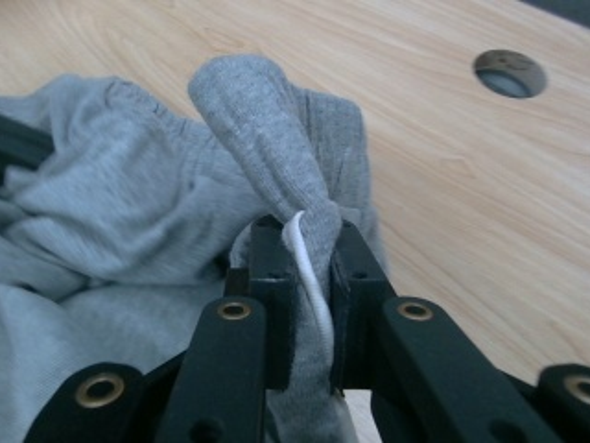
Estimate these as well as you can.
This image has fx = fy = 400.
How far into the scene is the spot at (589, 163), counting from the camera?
0.253 m.

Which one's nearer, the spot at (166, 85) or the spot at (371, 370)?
The spot at (371, 370).

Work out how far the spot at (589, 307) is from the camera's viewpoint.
0.207 m.

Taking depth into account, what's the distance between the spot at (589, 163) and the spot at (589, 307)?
0.095 m.

